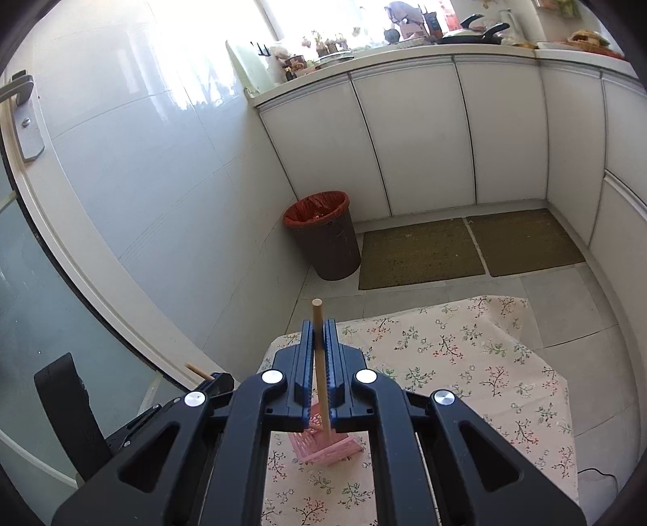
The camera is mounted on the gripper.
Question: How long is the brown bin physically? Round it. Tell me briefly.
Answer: Roughly 37 cm at its longest.

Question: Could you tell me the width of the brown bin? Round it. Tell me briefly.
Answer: About 22 cm, judging by the image.

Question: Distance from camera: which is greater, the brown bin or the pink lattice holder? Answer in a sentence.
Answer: The brown bin is more distant.

